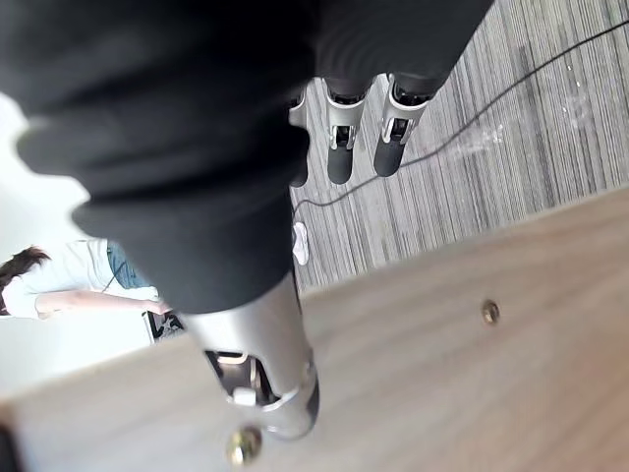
1. Measured from the camera, is pixel (274, 418) farther than pixel (497, 411)?
No
2. I need the depth offset of pixel (438, 417) relative to pixel (196, 210), please. (in cm)
Around 9.8 cm
3. Measure the straight-line distance from pixel (438, 417) to pixel (497, 411). (in cm)
Around 3.4 cm
4. So how far away from us is pixel (78, 406) in this picture? (in cm)
Around 9.3 cm
5. I'd like to know which is nearer the camera: pixel (127, 423) or pixel (279, 237).
Pixel (279, 237)
